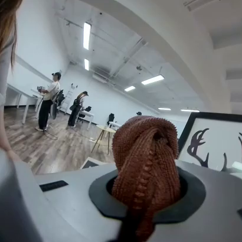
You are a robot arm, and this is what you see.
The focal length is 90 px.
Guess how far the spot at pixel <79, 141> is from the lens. 3.32 m
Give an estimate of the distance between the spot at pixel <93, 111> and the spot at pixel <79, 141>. 3.82 m
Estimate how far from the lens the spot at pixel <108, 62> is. 4.54 m
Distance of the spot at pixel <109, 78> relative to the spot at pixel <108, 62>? 1.54 m
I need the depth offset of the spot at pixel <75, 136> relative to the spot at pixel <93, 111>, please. -3.13 m
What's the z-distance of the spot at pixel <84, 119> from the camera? 6.80 m
